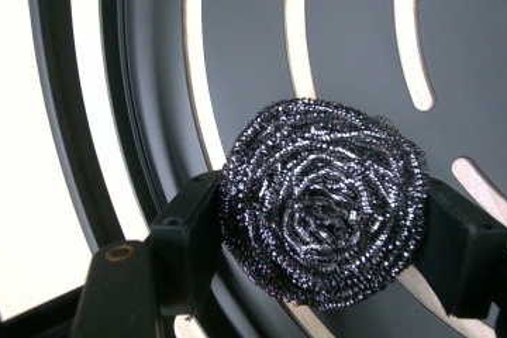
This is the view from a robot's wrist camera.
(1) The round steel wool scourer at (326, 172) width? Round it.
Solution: 0.05 metres
